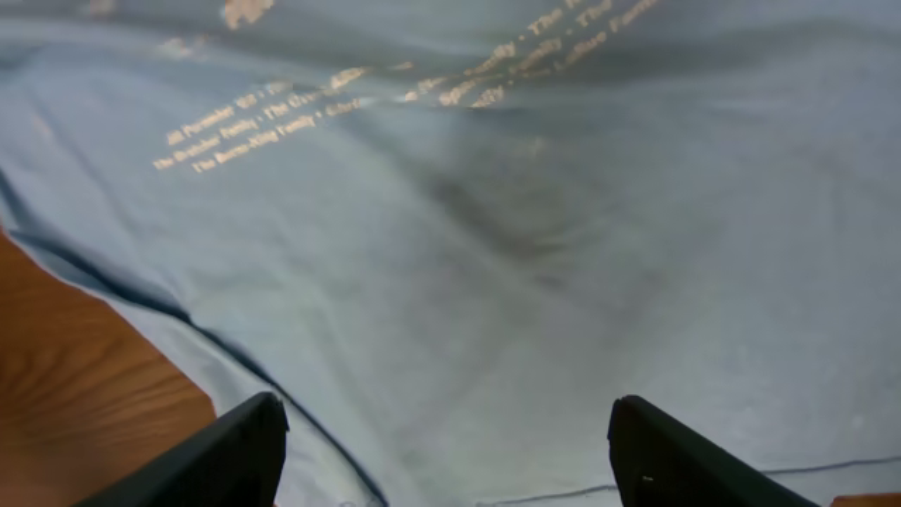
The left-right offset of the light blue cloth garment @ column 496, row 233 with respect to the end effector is 2.2 centimetres right.
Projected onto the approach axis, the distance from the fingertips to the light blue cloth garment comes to 12.1 centimetres.
